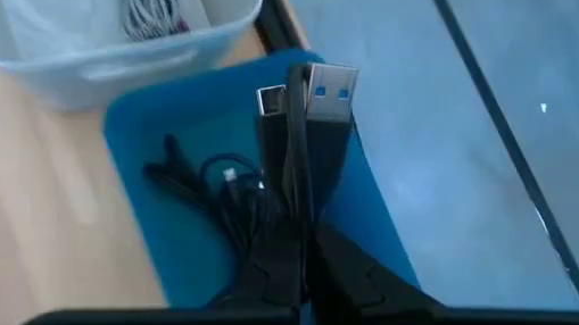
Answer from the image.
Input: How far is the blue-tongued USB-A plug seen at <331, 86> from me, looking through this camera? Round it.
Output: 4 in.
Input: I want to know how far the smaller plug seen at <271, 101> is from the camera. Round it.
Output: 4 in.
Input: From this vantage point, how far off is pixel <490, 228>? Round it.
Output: 55 in.
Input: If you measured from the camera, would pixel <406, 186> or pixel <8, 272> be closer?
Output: Pixel <8, 272>.
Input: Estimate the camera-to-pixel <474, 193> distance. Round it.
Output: 55 in.
